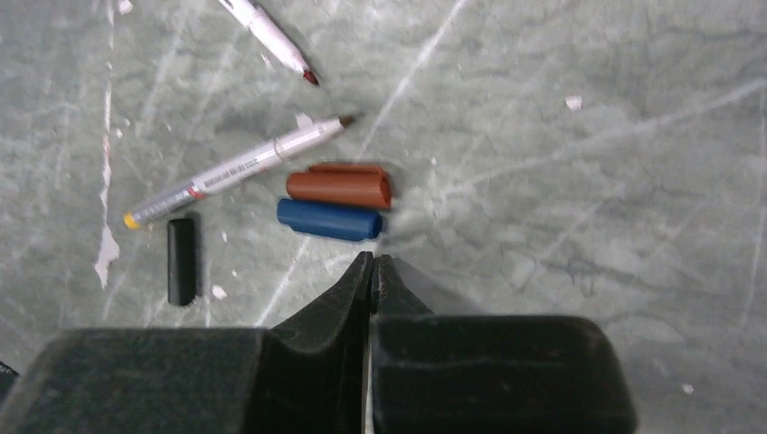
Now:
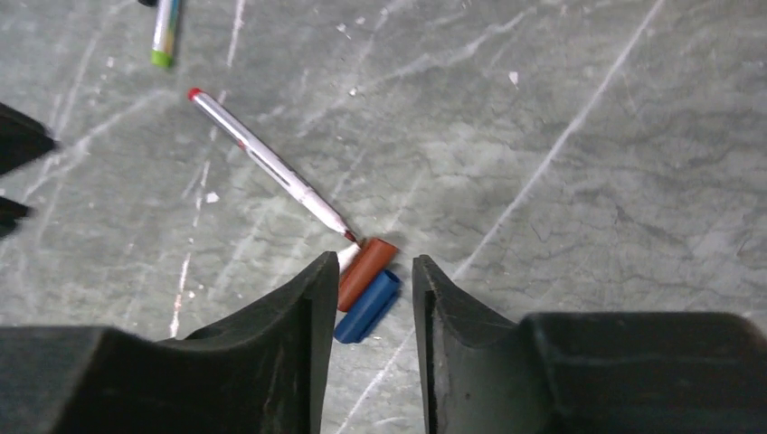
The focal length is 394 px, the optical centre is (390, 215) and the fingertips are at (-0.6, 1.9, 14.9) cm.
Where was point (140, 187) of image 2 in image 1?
[46, 6]
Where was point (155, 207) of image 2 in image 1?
[65, 29]
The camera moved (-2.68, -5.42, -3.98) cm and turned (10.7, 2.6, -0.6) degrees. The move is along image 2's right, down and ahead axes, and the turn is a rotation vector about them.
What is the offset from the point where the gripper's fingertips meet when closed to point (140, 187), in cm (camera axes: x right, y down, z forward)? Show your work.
Same point in image 1: (46, 6)
Lens distortion: small
With the camera's turn undone = (46, 6) rotated by (-10.7, -2.6, 0.6) degrees = (44, 83)
Parallax in y = 83 − 187 = -104 px
Pixels from centre = 83 − 215 = -132 px
Depth = (focal length × move down − pixels from centre × move ahead) / parallax = (394 × (-5.42) − (-132) × (-3.98)) / (-104) = (-2135.48 − 525.36) / (-104) = -2660.84 / (-104) = 25.6 cm
Right of the camera ≈ -16.4 cm
Down from the camera ≈ -1.8 cm
From the fingertips = (right, down, depth) − fingertips = (-16.4, -1.8, 25.6) − (-0.6, 1.9, 14.9) = (-15.8, -3.7, 10.7) cm
If I closed now, would that point be between the fingertips? no
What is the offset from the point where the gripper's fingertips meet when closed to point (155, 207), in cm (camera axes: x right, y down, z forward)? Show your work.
Same point in image 1: (65, 29)
Lens distortion: small
With the camera's turn undone = (65, 29) rotated by (-10.7, -2.6, 0.6) degrees = (59, 104)
Parallax in y = 104 − 207 = -103 px
Pixels from centre = 104 − 215 = -111 px
Depth = (focal length × move down − pixels from centre × move ahead) / parallax = (394 × (-5.42) − (-111) × (-3.98)) / (-103) = (-2135.48 − 441.78) / (-103) = -2577.26 / (-103) = 25.0 cm
Right of the camera ≈ -15.1 cm
Down from the camera ≈ -0.5 cm
From the fingertips = (right, down, depth) − fingertips = (-15.1, -0.5, 25.0) − (-0.6, 1.9, 14.9) = (-14.5, -2.4, 10.1) cm
If I closed now, would that point be between the fingertips? no
